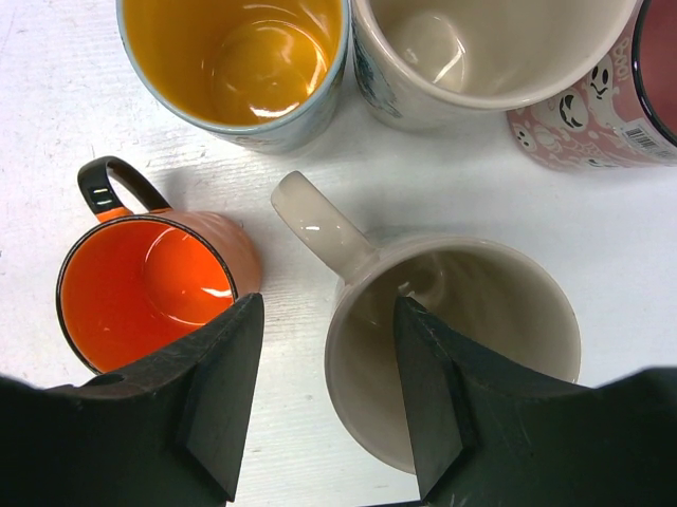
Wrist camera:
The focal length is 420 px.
How far forward along the gripper's axis does the orange mug at column 146, row 277 sit relative to the gripper's fingertips?
about 3.1 inches
what's the forward distance to the cream mug at column 478, row 284 from the fingertips along the gripper's pointing direction
about 1.9 inches
Where does the cream mug at column 478, row 284 sit, left or right, with respect to the gripper?
right
how far r the fingers from the handle at column 321, row 226
about 1.2 inches
